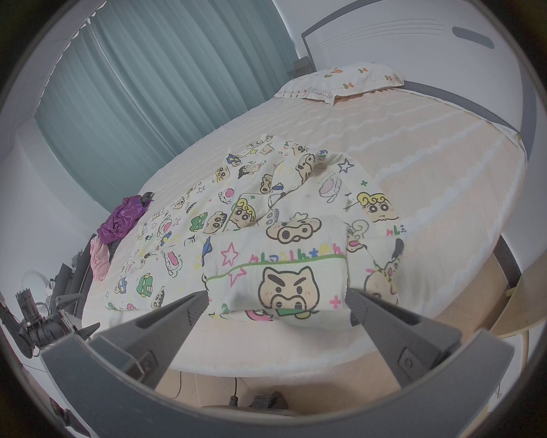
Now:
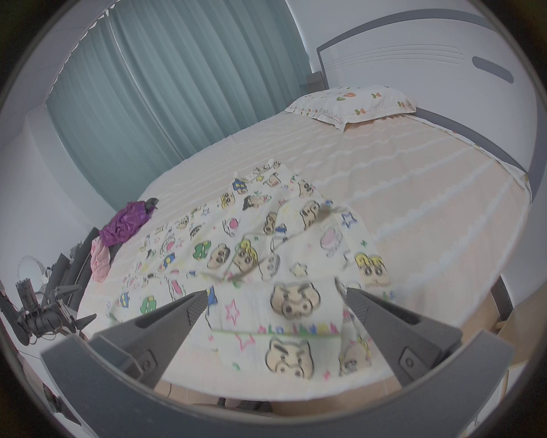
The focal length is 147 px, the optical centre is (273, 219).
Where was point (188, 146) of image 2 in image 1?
[180, 142]
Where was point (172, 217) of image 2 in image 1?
[168, 202]
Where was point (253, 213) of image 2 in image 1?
[248, 178]
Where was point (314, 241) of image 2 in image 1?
[312, 192]
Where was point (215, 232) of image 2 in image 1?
[211, 204]
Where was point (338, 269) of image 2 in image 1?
[340, 210]
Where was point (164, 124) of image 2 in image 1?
[154, 122]
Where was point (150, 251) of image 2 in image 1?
[148, 236]
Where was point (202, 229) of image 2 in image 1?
[198, 204]
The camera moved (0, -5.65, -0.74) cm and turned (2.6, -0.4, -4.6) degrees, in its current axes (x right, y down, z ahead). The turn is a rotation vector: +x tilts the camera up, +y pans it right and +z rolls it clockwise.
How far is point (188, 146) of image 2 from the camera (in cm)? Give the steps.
In image 1: (180, 142)
Lens distortion: too large to triangulate
Depth ≈ 137.1 cm
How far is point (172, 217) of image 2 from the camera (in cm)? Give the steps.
In image 1: (168, 202)
Lens distortion: too large to triangulate
Depth ≈ 44.6 cm
